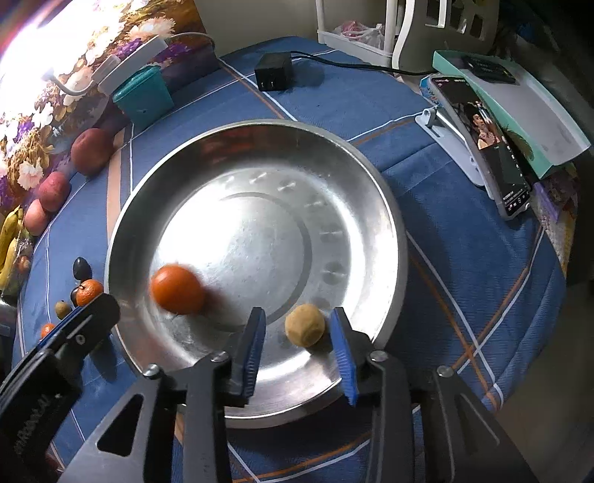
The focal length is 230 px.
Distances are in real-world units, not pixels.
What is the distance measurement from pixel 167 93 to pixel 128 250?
0.263 metres

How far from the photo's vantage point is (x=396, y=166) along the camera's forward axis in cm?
18.6

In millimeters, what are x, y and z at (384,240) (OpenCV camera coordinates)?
(57, -9, 139)

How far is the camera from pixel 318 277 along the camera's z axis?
16.0 cm

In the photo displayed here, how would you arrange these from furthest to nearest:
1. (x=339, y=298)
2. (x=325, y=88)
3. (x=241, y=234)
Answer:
1. (x=325, y=88)
2. (x=241, y=234)
3. (x=339, y=298)

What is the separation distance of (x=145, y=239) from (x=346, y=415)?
8.71 inches

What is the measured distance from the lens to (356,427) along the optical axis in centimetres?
12.1

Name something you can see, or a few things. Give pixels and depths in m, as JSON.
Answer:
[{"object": "stand", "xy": [454, 152], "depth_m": 0.185}, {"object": "black charger", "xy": [273, 73], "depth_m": 0.218}, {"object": "metal bowl", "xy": [375, 207], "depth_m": 0.147}, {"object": "blurred orange", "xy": [177, 289], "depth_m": 0.139}, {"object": "small brown fruit", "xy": [304, 325], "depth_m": 0.131}]

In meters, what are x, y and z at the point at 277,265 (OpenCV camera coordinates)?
(-0.014, 0.007, 0.167)

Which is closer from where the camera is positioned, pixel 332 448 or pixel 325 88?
pixel 332 448

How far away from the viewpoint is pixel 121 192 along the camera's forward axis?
8.42 inches

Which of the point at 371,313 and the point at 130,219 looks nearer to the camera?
the point at 371,313

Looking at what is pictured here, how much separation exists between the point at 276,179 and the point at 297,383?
16.0 cm

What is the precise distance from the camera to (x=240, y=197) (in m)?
0.190

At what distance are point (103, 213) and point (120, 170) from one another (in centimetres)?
6.9

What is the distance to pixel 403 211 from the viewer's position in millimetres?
171

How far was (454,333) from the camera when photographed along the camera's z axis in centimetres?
13.4

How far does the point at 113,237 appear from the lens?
0.155 meters
